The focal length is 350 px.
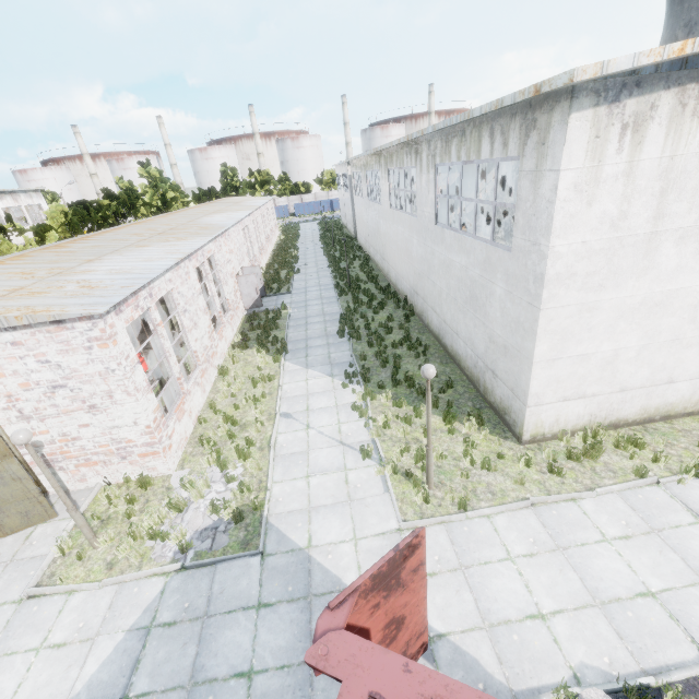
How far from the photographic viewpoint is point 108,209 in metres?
43.2

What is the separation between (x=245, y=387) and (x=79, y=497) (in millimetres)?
5971

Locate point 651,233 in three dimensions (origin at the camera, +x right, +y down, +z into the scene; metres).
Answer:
(6.23, -2.40, 7.21)

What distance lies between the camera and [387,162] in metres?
19.5

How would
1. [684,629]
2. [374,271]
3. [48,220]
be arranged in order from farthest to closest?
[48,220], [374,271], [684,629]

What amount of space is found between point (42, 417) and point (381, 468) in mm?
8675

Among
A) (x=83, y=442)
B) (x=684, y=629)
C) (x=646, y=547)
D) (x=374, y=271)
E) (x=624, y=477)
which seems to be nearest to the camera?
(x=684, y=629)

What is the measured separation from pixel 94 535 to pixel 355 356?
1016 cm

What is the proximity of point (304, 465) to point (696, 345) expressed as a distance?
1046 centimetres

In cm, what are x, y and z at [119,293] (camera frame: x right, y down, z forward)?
(-580, -142, 882)

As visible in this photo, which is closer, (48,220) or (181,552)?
(181,552)

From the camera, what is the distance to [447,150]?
37.1 ft

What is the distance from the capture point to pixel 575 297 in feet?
25.2

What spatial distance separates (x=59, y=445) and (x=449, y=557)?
10.0 meters

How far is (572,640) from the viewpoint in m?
5.66

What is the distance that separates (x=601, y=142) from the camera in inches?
249

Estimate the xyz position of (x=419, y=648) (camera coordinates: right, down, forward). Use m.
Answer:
(1.10, 4.68, 5.47)

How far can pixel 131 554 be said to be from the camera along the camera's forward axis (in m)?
7.70

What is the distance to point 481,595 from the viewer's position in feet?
20.9

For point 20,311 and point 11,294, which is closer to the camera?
point 20,311

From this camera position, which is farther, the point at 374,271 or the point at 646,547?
the point at 374,271

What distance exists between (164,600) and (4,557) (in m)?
4.61

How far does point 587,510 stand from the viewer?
300 inches
